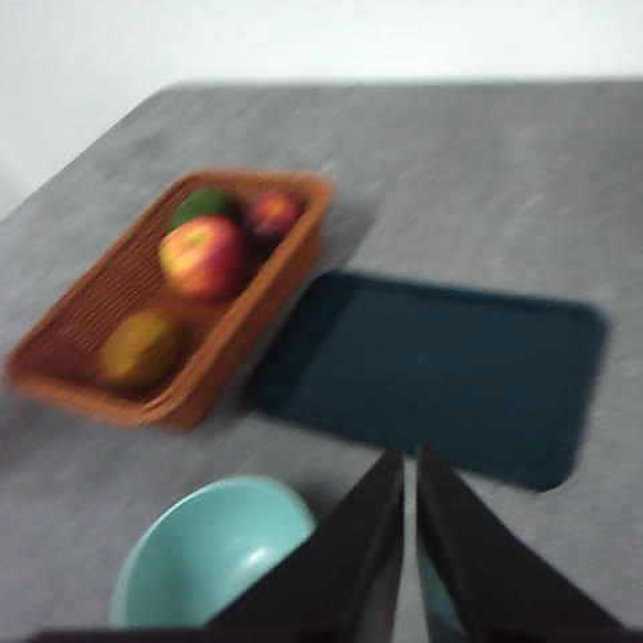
- What sign is the golden fruit's horizontal offset from centre if rightward counts as positive, positive or negative?
= negative
- If the camera wanted to lean toward the golden fruit, which way would it lean, left or right?
= left
